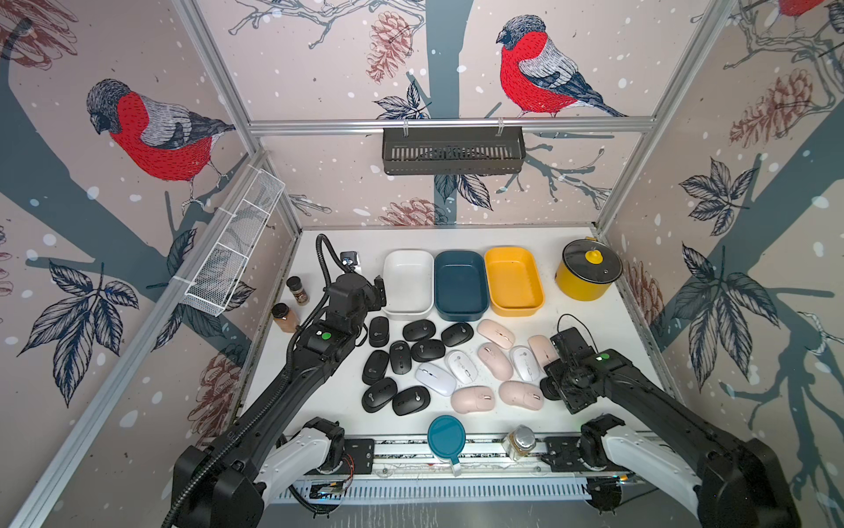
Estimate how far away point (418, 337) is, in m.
0.93
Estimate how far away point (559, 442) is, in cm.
75.7
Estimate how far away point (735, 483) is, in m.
0.39
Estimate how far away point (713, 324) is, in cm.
74.5
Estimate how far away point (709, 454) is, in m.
0.42
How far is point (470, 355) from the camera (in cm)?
90.7
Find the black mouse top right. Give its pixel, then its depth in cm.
(459, 333), 92.1 cm
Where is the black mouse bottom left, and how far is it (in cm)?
(387, 388), 82.4 cm
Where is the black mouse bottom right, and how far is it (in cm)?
(414, 399), 80.4 cm
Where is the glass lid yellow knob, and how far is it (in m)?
(593, 259), 0.952 m
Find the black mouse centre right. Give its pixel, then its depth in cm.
(422, 350), 88.9 cm
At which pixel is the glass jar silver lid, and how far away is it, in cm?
(518, 443), 67.1 cm
